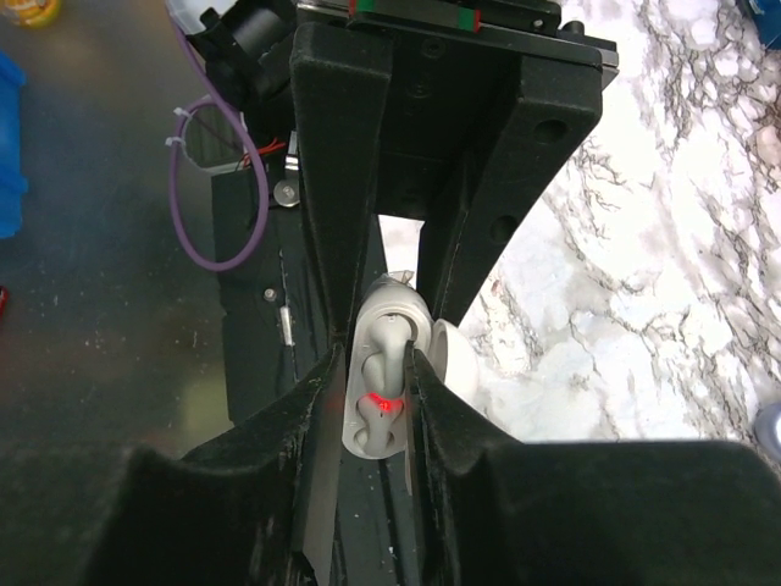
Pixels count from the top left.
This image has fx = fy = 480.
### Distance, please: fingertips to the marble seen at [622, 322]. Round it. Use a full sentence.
The marble seen at [622, 322] is located 33 cm from the end effector's fingertips.

